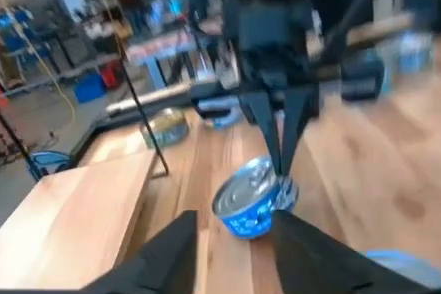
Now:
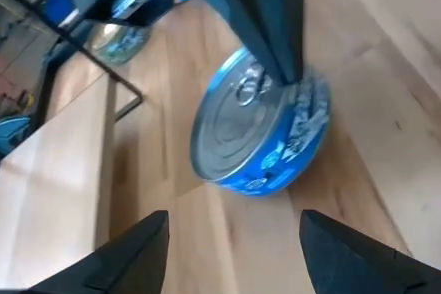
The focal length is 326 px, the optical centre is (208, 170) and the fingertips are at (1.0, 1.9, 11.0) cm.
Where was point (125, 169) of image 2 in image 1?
[142, 213]
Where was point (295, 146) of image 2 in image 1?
[277, 205]
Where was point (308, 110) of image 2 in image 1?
[287, 191]
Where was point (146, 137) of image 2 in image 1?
[163, 197]
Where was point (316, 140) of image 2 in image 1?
[287, 208]
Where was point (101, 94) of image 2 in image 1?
[148, 158]
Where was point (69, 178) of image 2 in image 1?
[108, 203]
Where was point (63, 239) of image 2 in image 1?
[96, 237]
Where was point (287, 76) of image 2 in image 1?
[282, 171]
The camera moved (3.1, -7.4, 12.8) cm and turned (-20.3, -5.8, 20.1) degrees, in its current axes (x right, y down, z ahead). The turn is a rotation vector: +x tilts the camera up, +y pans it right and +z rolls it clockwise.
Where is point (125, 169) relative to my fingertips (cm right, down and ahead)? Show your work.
Same point in image 1: (142, 213)
Lens distortion: small
Corrected for the turn = (142, 213) rotated by (20.3, 5.8, -20.1) degrees = (174, 113)
Disparity in y = 113 - 169 = -56 px
Pixels from centre = 113 - 170 = -57 px
Depth = (focal length * move down - pixels from centre * move ahead) / disparity = (326 * (-7.4) - (-57) * 12.8) / (-56) = (-2412.4 - (-729.6)) / (-56) = -1682.8 / (-56) = 30.1 cm
Right of the camera = (x - centre x) * depth / focal length = (125 - 208) * 30.1 / 326 = -7.7 cm
Down from the camera = (y - centre y) * depth / focal length = (169 - 170) * 30.1 / 326 = -0.1 cm
From the fingertips = (right, down, depth) - fingertips = (-7.7, -0.1, 30.1) - (1.0, 1.9, 11.0) = (-8.7, -2.0, 19.1) cm
Between the fingers? no
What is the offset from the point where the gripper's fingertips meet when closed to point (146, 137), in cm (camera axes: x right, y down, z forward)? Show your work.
Same point in image 1: (163, 197)
Lens distortion: small
Corrected for the turn = (163, 197) rotated by (20.3, 5.8, -20.1) degrees = (187, 90)
Disparity in y = 90 - 137 = -47 px
Pixels from centre = 90 - 170 = -80 px
Depth = (focal length * move down - pixels from centre * move ahead) / disparity = (326 * (-7.4) - (-80) * 12.8) / (-47) = (-2412.4 - (-1024)) / (-47) = -1388.4 / (-47) = 29.5 cm
Right of the camera = (x - centre x) * depth / focal length = (146 - 208) * 29.5 / 326 = -5.6 cm
Down from the camera = (y - centre y) * depth / focal length = (137 - 170) * 29.5 / 326 = -3.0 cm
From the fingertips = (right, down, depth) - fingertips = (-5.6, -3.0, 29.5) - (1.0, 1.9, 11.0) = (-6.6, -4.9, 18.5) cm
Between the fingers? no
